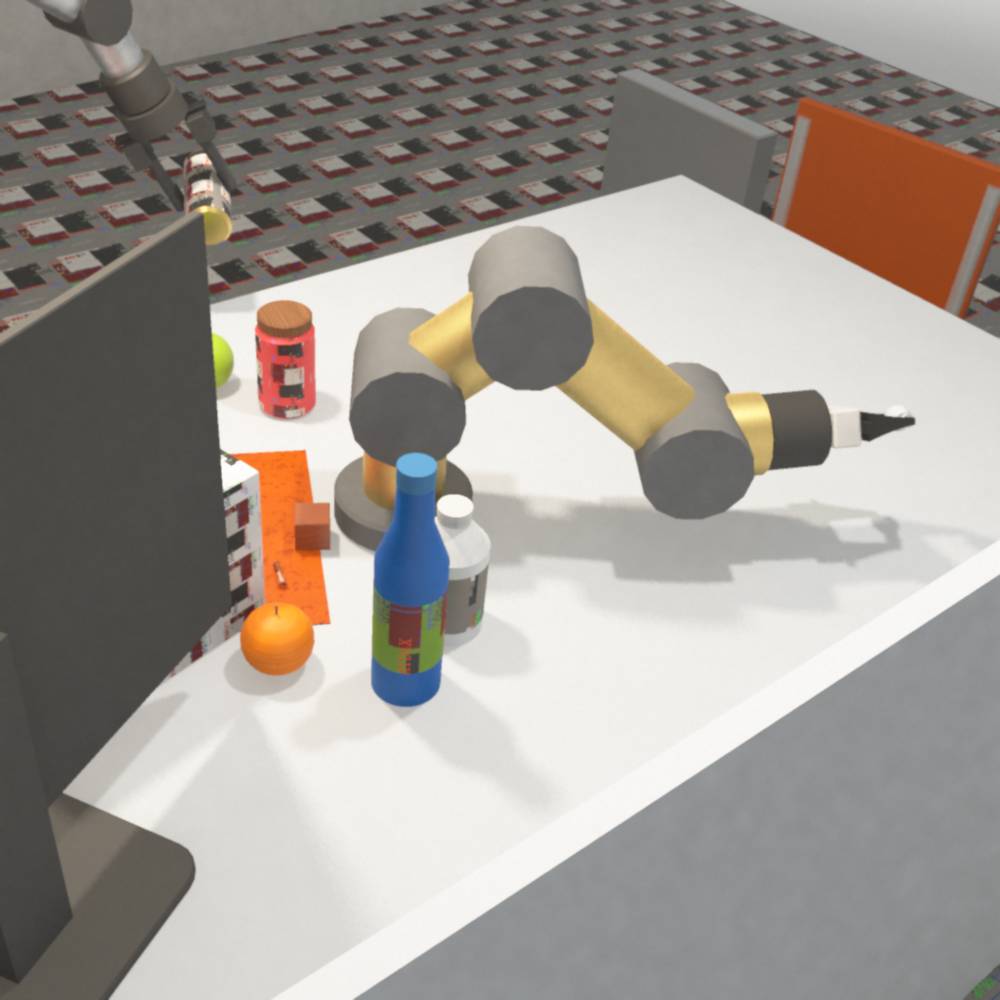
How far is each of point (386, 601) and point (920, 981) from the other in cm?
91.3

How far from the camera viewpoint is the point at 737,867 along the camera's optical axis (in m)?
0.760

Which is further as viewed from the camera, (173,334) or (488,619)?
(488,619)

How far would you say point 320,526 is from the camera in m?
1.144

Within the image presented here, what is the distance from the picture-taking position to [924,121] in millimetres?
4690

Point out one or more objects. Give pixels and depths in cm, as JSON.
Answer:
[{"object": "bottle", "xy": [410, 591], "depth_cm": 93.7}, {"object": "block", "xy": [312, 526], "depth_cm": 114.3}]

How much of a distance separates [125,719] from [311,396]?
1.758 feet

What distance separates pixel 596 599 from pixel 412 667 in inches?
8.96

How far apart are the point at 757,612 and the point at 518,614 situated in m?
0.228

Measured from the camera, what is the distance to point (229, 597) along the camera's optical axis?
38.09 inches

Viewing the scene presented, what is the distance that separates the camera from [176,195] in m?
1.432

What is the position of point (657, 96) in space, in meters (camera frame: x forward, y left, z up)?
(2.657, -0.345, 0.883)

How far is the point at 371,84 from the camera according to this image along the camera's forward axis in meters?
4.507

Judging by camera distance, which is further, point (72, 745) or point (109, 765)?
point (109, 765)

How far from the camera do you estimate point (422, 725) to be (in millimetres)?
1004

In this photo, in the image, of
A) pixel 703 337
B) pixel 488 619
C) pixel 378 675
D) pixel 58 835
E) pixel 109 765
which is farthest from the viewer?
pixel 703 337

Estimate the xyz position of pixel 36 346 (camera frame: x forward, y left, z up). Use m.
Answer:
(0.656, 0.250, 0.083)

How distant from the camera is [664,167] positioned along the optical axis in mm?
2712
